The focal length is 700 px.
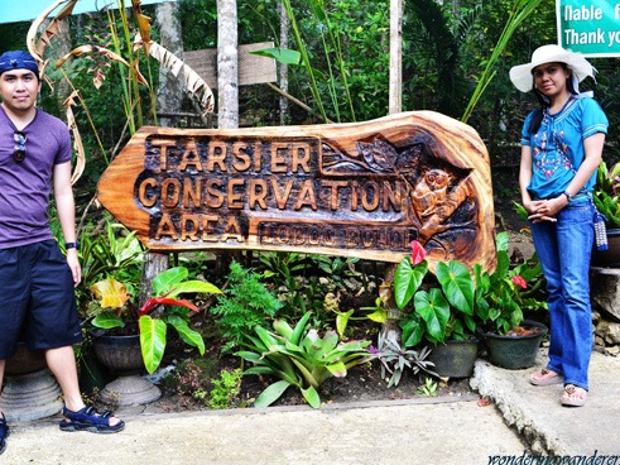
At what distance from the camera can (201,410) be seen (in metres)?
3.82

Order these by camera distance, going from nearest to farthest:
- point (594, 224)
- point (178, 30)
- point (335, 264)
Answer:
point (594, 224) → point (335, 264) → point (178, 30)

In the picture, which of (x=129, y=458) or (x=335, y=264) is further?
(x=335, y=264)

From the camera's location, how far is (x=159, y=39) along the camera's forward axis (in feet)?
26.5

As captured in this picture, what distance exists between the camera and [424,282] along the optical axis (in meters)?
4.25

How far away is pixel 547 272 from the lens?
3.81 m

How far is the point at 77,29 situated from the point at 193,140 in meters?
6.71

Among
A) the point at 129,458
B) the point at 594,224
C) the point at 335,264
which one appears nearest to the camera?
the point at 129,458

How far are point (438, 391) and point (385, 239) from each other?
0.92 metres

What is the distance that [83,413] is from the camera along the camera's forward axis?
3.47m

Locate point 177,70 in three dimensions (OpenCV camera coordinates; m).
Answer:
(-0.84, -1.03, 4.46)

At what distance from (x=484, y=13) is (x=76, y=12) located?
4.42 metres

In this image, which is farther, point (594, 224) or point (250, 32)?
point (250, 32)

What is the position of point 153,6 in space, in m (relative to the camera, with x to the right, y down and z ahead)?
(-1.85, -2.66, 8.27)

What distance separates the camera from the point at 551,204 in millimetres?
3599

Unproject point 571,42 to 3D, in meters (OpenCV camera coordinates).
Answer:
(2.04, -1.48, 5.54)

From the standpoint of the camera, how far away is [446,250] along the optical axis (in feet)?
13.2

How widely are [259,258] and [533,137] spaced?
7.07ft

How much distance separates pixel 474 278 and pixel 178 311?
170cm

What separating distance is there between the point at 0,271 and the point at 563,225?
9.16ft

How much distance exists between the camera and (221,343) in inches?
177

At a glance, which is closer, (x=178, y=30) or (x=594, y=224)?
(x=594, y=224)

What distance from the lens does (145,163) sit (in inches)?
165
